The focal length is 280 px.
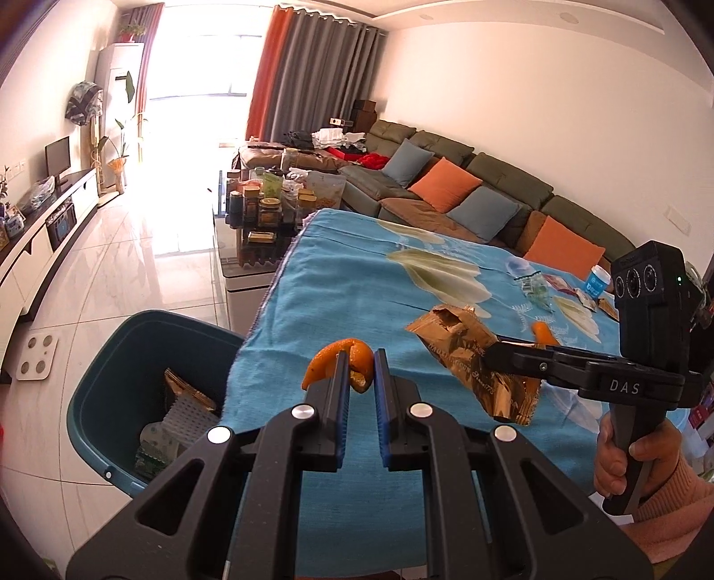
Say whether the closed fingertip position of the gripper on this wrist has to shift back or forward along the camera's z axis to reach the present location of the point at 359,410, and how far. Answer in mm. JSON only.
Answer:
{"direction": "forward", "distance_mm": 42}

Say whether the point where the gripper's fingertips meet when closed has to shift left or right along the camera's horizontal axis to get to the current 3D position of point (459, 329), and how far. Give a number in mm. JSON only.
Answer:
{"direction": "right", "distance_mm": 74}

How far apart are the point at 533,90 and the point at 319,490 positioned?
250.9cm

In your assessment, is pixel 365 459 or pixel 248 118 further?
pixel 248 118

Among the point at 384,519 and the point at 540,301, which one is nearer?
the point at 384,519

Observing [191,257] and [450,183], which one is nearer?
[191,257]

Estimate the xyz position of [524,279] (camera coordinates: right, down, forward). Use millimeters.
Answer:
(294, -18, 430)

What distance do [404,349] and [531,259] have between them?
1474mm

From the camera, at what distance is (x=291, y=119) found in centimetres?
290.7

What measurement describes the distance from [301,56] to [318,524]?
3800mm

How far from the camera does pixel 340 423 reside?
0.274 ft

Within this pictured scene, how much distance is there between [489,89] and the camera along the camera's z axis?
1.73 m

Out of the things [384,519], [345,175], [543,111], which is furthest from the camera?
[345,175]

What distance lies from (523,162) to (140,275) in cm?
266.9

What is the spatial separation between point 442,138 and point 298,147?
1431mm

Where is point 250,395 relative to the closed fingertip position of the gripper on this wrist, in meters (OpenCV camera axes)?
(-0.073, 0.036, 0.032)

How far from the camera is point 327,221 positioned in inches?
16.44

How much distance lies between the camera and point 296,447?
0.07 metres

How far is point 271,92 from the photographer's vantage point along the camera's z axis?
8.407 feet

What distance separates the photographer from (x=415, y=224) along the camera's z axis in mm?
1575

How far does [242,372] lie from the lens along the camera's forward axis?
0.17 m

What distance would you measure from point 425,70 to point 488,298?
10.278 feet

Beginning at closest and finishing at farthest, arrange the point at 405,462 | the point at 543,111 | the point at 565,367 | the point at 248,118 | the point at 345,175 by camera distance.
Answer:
1. the point at 405,462
2. the point at 565,367
3. the point at 543,111
4. the point at 345,175
5. the point at 248,118

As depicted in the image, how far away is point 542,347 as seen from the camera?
0.17 metres

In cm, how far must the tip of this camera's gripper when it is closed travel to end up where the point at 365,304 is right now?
13.9

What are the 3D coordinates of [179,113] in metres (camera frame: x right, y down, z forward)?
(-2.534, -2.467, 2.635)

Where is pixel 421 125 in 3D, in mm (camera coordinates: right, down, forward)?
(643, -1713, 2476)
